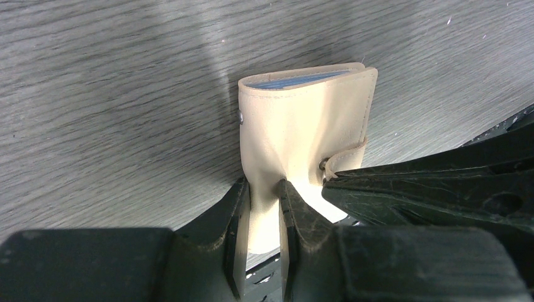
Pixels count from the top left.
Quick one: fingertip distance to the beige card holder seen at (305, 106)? 0.051 meters
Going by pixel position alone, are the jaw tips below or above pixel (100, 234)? above
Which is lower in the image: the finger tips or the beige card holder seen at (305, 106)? the finger tips
